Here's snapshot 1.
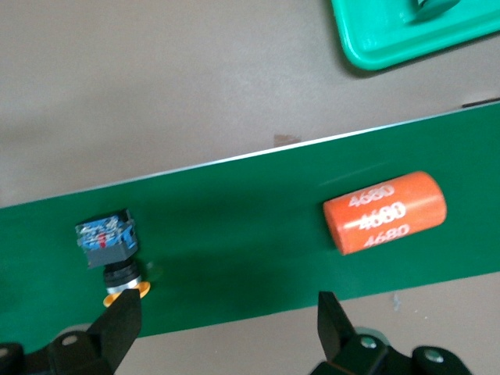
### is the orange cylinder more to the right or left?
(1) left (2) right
2

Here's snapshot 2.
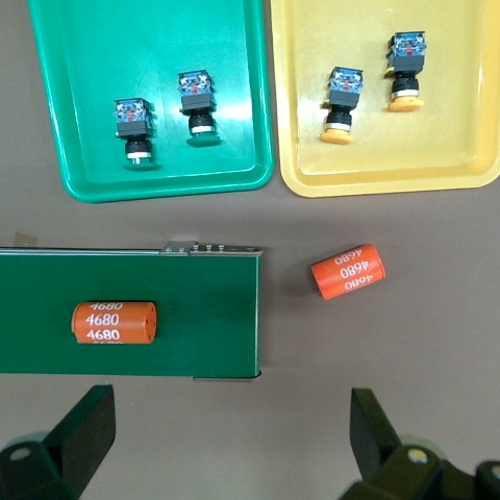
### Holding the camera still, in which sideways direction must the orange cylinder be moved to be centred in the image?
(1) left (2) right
2

